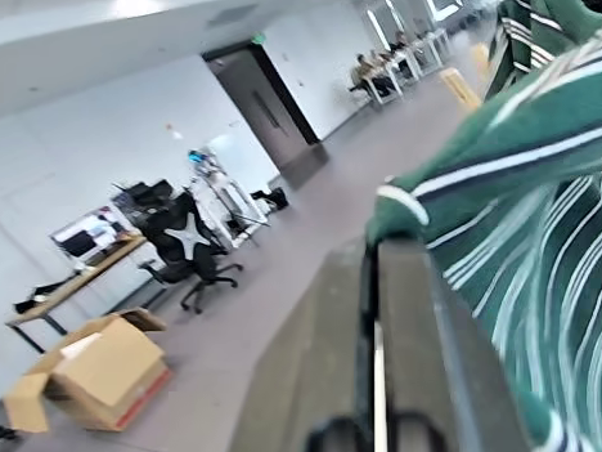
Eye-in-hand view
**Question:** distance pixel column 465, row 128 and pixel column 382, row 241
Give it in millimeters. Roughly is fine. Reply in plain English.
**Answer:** roughly 42 mm

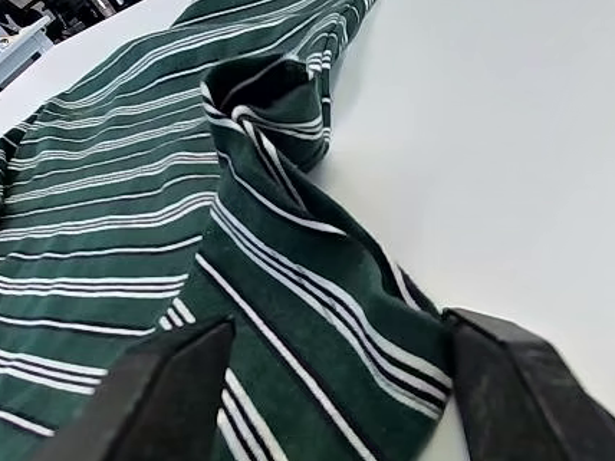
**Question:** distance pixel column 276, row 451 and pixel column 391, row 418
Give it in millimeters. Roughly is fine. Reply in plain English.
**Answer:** roughly 30 mm

